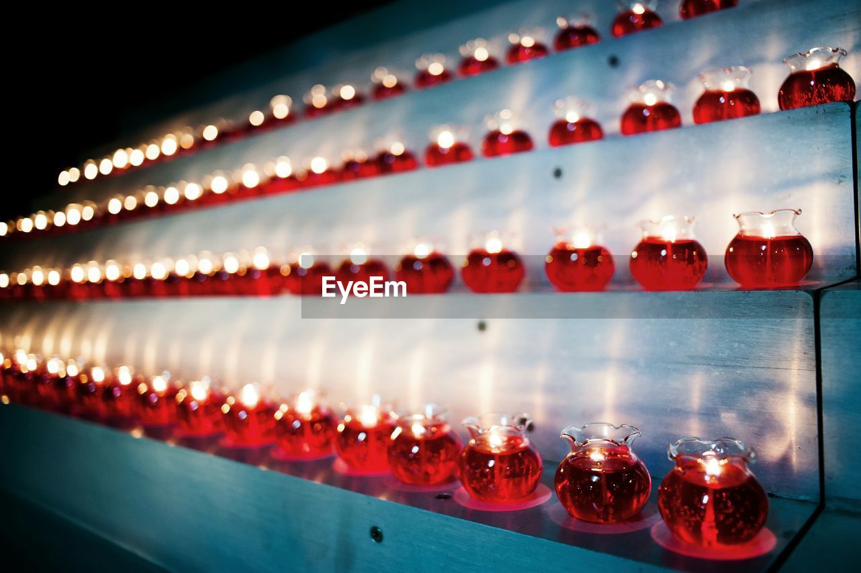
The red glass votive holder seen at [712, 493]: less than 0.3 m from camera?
Nope.

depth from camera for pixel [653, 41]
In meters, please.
0.926 m.

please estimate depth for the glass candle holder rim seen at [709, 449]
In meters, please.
0.683 m.

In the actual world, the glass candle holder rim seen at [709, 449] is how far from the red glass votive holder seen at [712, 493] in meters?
0.050 m.

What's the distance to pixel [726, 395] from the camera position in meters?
0.773 m.

